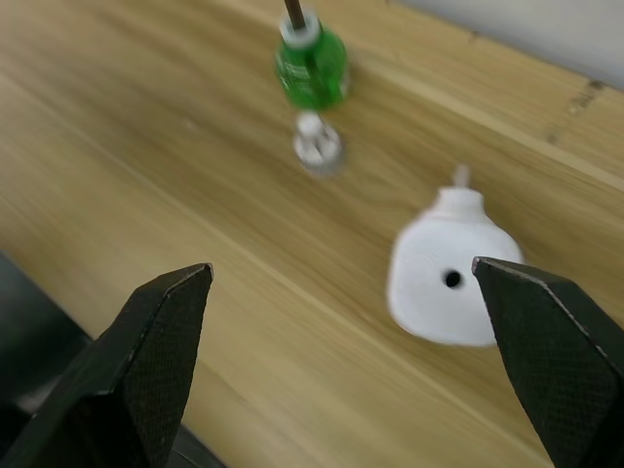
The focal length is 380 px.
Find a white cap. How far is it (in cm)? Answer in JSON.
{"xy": [302, 38], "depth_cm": 19.6}
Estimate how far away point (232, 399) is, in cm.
21.0
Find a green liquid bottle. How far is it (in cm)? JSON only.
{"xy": [313, 65], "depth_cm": 20.5}
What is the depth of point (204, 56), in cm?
26.3
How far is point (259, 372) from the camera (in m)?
0.212
